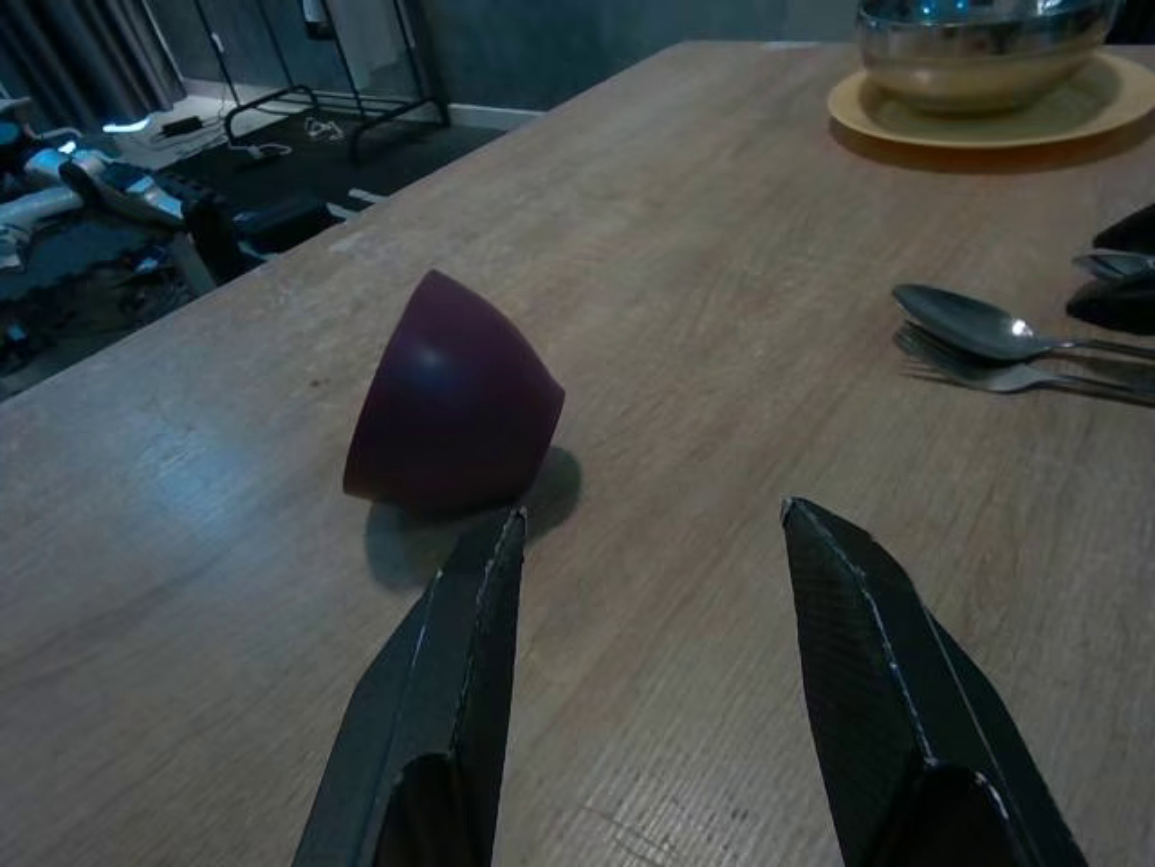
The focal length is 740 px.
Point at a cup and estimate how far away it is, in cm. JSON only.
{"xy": [452, 400], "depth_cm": 22.8}
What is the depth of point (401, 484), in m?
0.238
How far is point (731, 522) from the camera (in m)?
0.240
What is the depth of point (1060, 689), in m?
0.181
